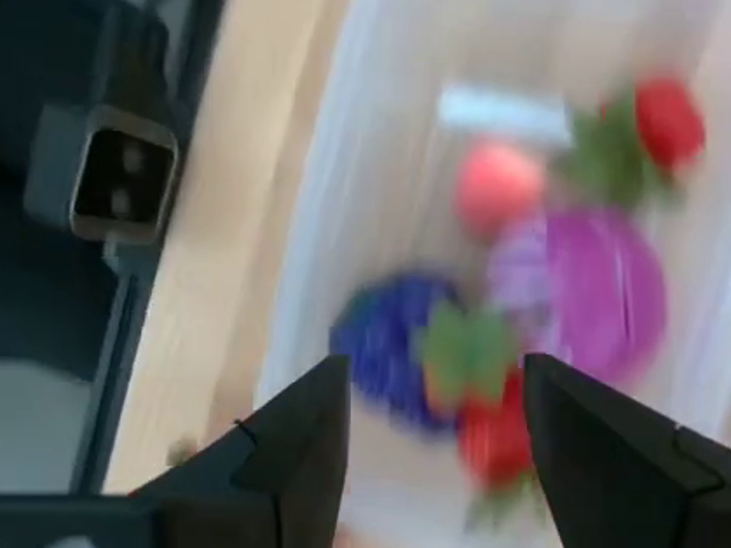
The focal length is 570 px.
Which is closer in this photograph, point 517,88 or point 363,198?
point 517,88

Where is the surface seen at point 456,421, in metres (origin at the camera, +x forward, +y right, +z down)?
(0.162, 0.026, 0.043)

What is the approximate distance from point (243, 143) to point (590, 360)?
161 millimetres

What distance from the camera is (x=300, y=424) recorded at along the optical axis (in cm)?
7.5

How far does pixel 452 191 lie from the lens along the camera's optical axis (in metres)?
0.206

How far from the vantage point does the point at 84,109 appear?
0.202 meters

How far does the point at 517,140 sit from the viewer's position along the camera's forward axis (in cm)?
19.8

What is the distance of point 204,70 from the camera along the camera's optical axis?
24.5 centimetres

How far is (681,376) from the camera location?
0.588 ft

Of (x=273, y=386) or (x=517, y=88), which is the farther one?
(x=273, y=386)

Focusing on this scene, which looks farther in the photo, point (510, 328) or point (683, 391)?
point (683, 391)

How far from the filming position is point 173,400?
0.249 metres

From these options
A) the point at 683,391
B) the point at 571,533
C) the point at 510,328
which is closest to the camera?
the point at 571,533

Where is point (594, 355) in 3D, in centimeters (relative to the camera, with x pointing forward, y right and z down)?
(14.9, 6.1, 2.2)

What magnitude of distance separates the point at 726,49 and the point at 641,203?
2.13 inches

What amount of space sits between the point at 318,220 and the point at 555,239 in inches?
4.00

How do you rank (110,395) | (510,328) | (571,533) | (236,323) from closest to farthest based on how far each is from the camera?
(571,533) → (510,328) → (236,323) → (110,395)

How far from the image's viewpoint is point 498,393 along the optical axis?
0.155 meters

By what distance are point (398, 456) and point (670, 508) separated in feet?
0.527

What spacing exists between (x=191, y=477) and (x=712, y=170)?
7.17 inches

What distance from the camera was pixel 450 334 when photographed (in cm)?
15.8

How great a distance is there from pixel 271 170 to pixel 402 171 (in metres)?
0.056

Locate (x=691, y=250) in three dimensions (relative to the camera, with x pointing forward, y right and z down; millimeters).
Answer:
(178, 105, -8)
